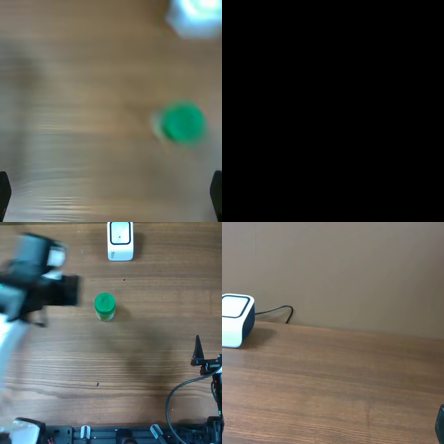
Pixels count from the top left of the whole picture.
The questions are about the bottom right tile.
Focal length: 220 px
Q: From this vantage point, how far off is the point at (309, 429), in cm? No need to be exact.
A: 31 centimetres
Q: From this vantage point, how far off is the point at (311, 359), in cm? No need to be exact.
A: 48 centimetres
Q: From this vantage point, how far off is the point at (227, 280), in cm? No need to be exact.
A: 60 centimetres
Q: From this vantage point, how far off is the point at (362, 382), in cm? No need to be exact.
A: 42 centimetres
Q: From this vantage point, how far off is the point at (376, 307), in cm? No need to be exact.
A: 61 centimetres
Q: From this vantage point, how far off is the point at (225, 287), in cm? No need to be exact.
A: 60 centimetres
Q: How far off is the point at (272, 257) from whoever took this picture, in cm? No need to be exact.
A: 57 centimetres
